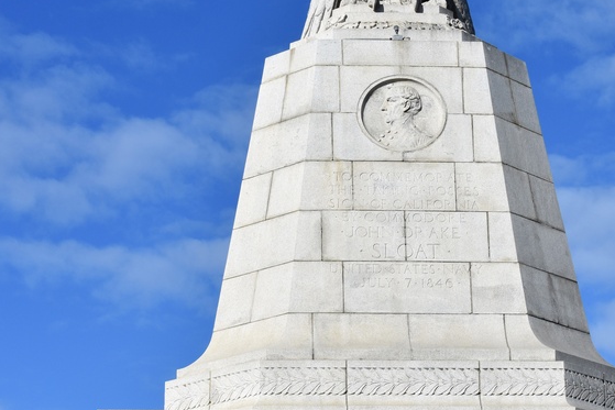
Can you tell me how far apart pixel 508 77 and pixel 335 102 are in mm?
2176

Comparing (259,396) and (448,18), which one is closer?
(259,396)

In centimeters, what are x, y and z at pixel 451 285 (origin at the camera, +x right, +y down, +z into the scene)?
(150, 84, 1816)

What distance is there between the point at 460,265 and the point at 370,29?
10.6 ft

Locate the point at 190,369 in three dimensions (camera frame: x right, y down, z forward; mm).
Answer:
(-1227, 1739, 18444)

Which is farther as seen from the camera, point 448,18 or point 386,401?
point 448,18

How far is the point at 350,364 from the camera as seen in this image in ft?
56.6

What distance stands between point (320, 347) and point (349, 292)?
0.74 metres

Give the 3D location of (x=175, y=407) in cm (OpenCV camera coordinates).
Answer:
(-138, 212, 1833)

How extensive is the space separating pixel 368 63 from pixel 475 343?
3.61 meters

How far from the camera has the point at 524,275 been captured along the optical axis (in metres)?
18.3

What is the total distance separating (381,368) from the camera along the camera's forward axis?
17210 mm

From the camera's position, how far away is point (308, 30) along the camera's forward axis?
20639 millimetres

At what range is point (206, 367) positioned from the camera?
18.2m

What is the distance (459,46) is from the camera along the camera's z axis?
64.4ft

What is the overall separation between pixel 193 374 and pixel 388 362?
2.26 meters

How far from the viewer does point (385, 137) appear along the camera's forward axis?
19025mm

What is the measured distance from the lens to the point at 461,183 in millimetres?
18754

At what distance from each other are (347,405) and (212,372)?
167 centimetres

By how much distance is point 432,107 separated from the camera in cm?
1920
